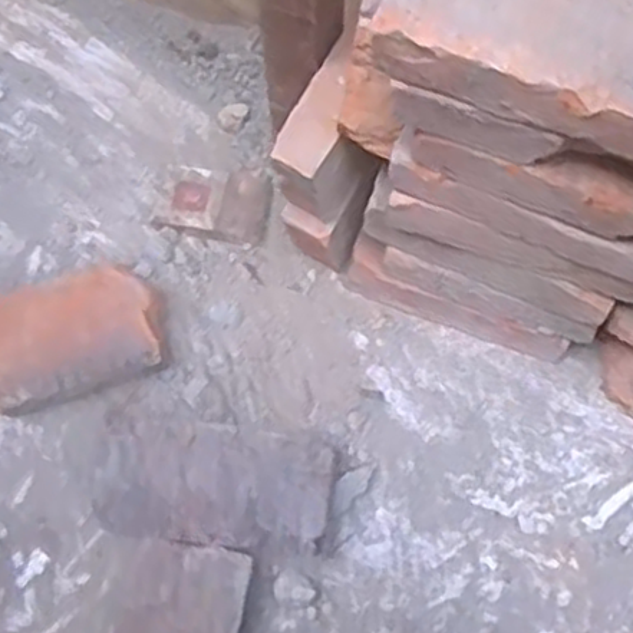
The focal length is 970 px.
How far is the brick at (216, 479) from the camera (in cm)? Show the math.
Edges: (98, 467), (333, 502)
Real size ≈ 17.4 cm
Apparent size = √((333 − 98)² + (502 − 467)²) = 238 px
Distance = focal length × real size ÷ apparent size = 970 × 17.4 ÷ 238 = 70.9 cm
